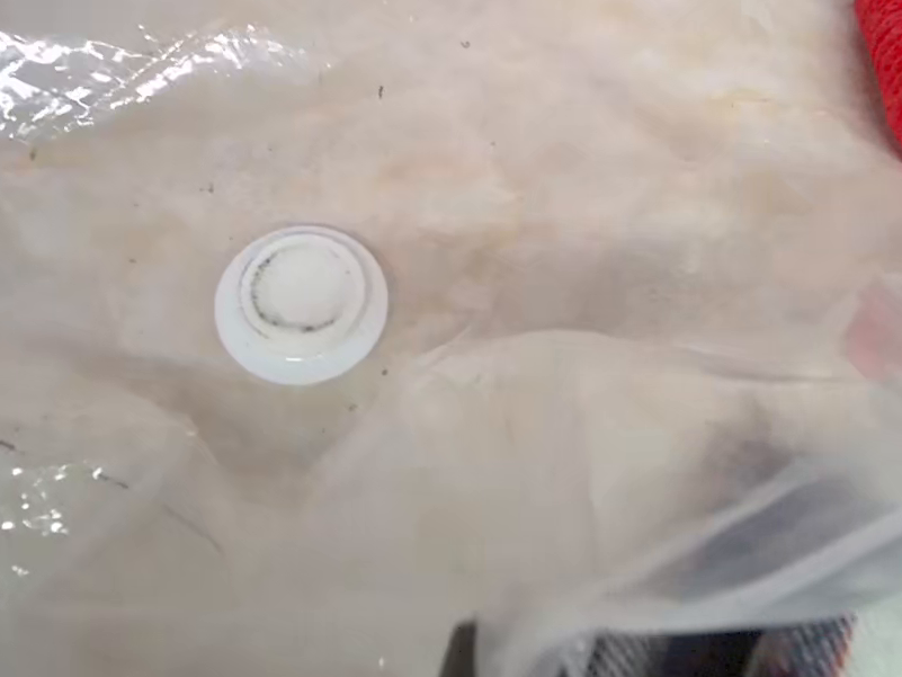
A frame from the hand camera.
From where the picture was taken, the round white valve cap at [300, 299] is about 0.255 m away.
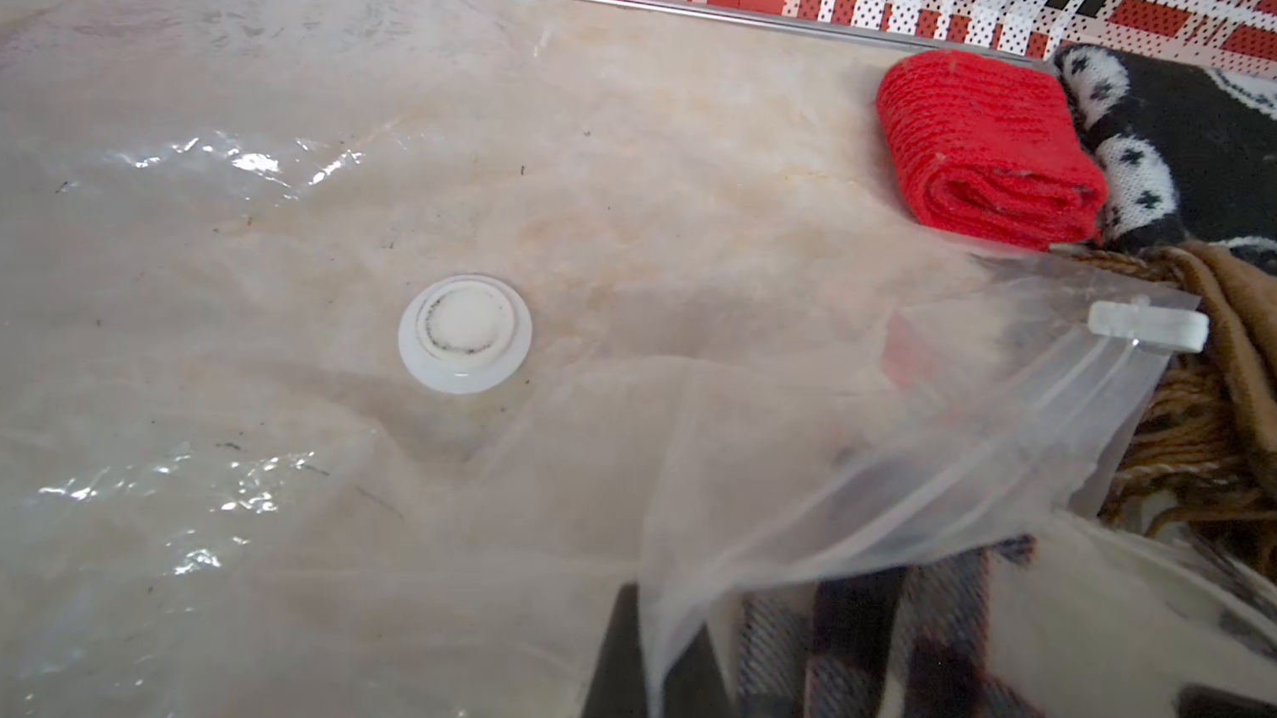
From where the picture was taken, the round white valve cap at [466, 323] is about 0.252 m away.
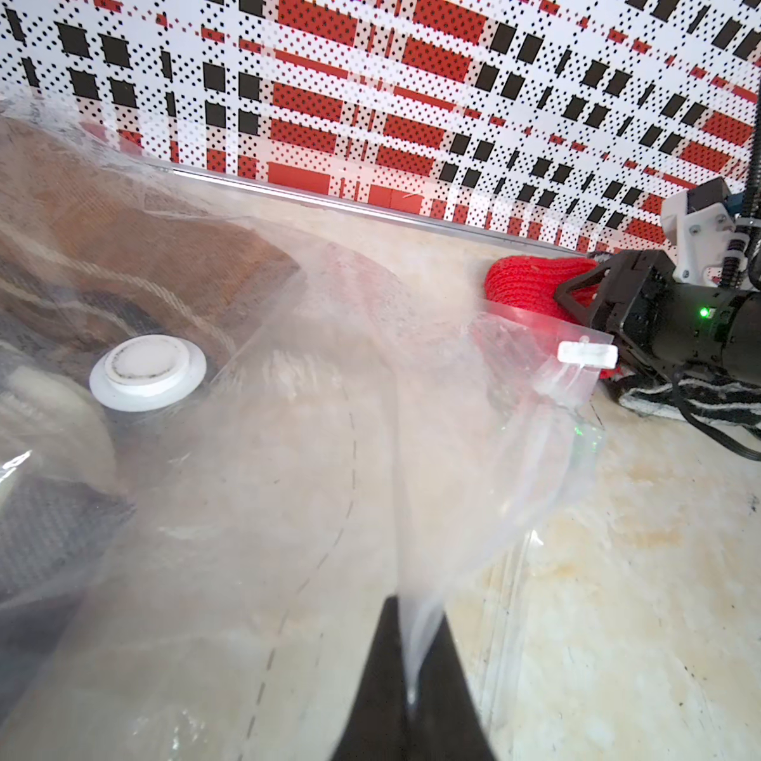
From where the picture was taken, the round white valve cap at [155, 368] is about 0.226 m away.
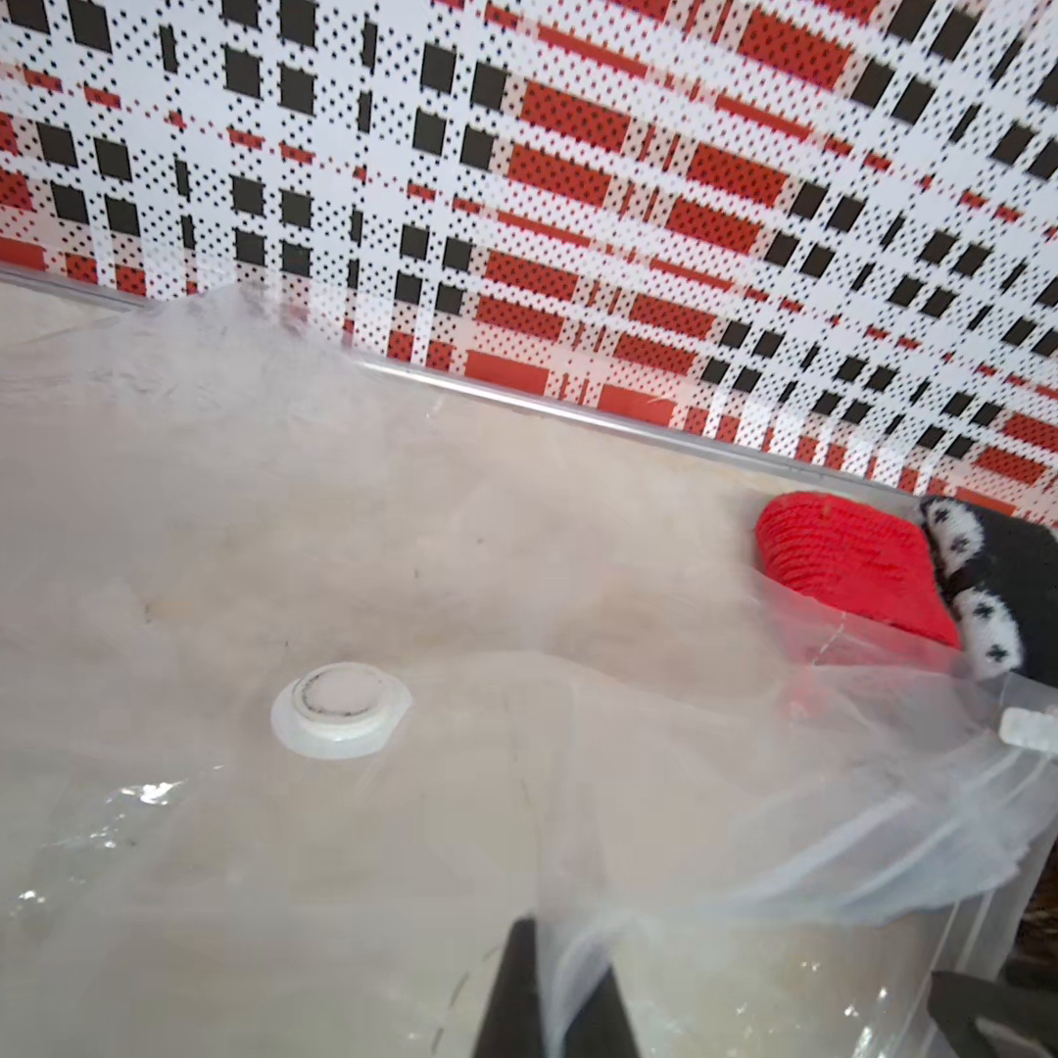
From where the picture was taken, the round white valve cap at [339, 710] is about 0.304 m away.
